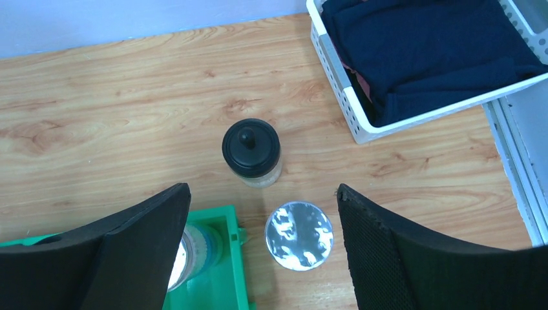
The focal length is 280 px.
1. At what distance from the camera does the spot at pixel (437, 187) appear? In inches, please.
15.0
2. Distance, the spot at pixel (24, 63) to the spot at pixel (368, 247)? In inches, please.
23.6
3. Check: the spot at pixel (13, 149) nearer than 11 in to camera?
No.
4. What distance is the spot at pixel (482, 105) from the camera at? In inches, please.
16.1
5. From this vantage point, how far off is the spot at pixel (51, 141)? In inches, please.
16.7
